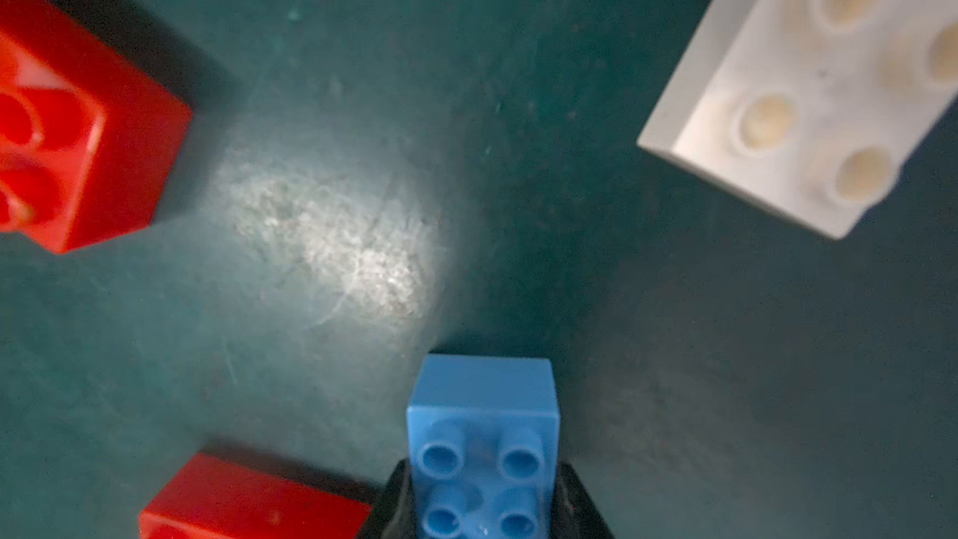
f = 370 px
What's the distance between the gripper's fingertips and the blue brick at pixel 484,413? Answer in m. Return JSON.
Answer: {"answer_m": 0.029}
